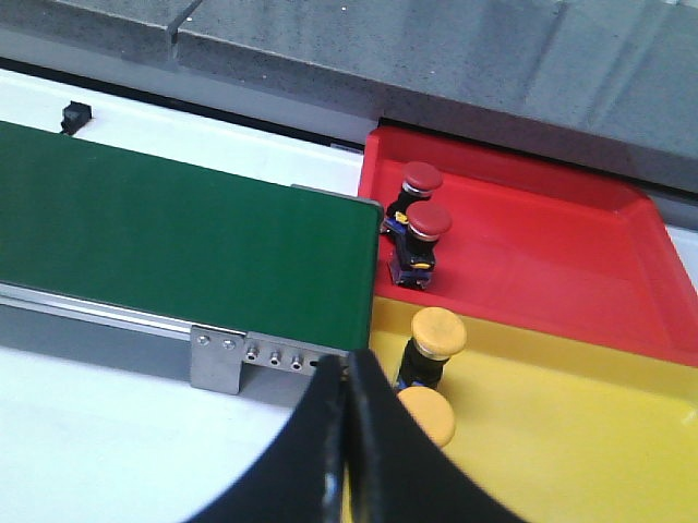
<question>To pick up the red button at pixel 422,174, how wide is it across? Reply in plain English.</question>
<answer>The physical width of the red button at pixel 422,174 comes out to 1.4 in.</answer>
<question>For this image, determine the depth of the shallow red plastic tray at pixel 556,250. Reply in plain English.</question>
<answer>The shallow red plastic tray at pixel 556,250 lies at roughly 21.9 in from the camera.</answer>
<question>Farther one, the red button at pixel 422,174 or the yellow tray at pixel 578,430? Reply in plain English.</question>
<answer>Given the red button at pixel 422,174 and the yellow tray at pixel 578,430, the farther one from the lens is the red button.</answer>
